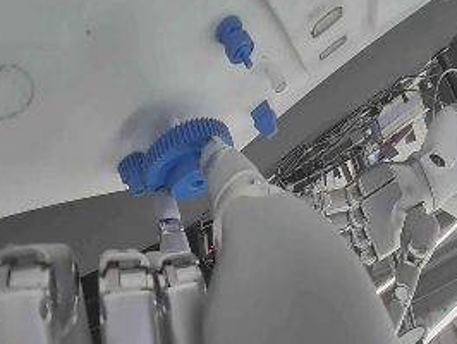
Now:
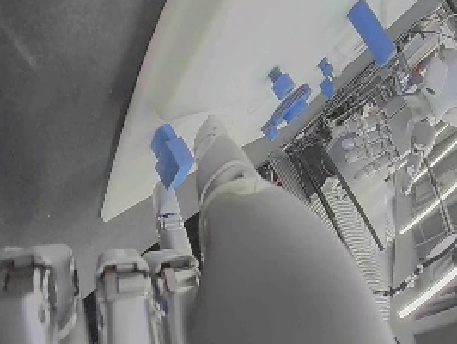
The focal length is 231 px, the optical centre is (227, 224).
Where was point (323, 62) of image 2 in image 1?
[227, 26]
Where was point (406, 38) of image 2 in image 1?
[386, 98]
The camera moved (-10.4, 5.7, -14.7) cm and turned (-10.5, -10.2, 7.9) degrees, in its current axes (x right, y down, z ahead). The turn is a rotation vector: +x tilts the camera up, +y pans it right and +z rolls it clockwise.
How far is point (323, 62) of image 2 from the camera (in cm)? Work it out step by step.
Same point in image 1: (227, 26)
Lens distortion: too large to triangulate
Depth by eye ≈ 22.3 cm
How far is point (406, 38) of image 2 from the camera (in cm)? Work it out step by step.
Same point in image 1: (386, 98)
Lens distortion: too large to triangulate
Depth by eye ≈ 48.9 cm
